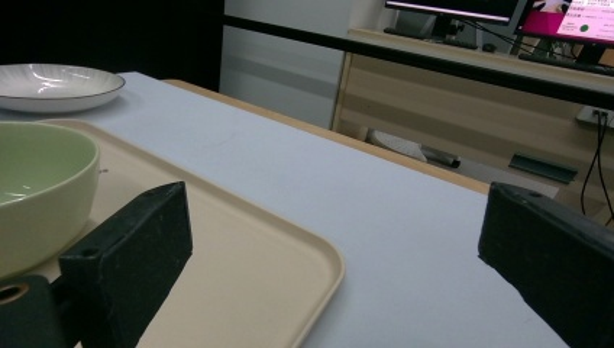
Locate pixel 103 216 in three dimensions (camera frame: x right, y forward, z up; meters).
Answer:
(-0.159, 0.245, -0.034)

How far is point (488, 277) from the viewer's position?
252 millimetres

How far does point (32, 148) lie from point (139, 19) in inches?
50.42

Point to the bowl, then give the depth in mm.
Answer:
(36, 196), 158 mm

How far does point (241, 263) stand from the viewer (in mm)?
225

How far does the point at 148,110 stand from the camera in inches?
18.56

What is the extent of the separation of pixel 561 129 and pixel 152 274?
138.1cm

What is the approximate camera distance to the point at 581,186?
111.7 centimetres

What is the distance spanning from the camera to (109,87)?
0.489m

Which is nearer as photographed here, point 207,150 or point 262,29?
point 207,150

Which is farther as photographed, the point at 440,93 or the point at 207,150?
the point at 440,93

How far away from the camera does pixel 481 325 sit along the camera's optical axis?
21.0 cm

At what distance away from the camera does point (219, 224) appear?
0.854 feet

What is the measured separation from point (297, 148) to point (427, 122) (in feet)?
3.460

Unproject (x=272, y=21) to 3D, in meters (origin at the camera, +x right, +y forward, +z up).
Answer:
(-0.159, 1.491, 0.725)

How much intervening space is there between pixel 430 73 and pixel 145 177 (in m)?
1.209

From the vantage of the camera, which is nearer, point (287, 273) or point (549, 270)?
point (549, 270)

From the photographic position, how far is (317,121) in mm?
1576
